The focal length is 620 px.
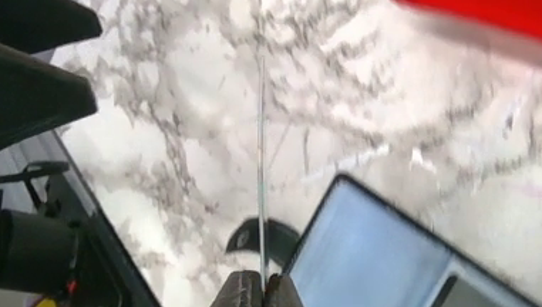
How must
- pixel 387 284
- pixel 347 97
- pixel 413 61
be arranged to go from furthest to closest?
pixel 347 97 > pixel 413 61 > pixel 387 284

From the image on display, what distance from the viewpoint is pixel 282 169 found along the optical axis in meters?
0.354

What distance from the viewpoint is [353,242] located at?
0.292m

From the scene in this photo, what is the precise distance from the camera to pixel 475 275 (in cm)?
24.3

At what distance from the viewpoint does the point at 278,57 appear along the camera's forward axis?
384mm

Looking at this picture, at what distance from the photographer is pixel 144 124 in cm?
48.7

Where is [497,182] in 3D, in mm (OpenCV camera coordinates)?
(94, 12, 253)

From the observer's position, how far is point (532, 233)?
0.236 m

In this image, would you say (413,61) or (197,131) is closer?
(413,61)

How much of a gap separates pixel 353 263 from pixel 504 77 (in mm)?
107

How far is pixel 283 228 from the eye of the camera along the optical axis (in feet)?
1.108

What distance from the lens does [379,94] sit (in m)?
0.315

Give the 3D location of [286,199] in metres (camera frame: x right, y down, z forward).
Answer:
(0.009, 0.026, 0.344)

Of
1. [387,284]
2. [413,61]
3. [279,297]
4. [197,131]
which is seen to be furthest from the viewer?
[197,131]

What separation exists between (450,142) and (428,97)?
0.089ft

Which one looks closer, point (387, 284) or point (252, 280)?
point (252, 280)

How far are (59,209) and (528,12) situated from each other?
0.441m

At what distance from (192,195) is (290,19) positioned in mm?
130

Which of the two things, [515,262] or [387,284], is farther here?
[387,284]

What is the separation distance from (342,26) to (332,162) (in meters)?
0.079

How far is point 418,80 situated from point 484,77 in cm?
3.5

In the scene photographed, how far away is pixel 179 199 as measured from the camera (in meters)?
0.424

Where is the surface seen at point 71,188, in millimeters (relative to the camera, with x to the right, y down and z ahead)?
(-173, 31, 542)
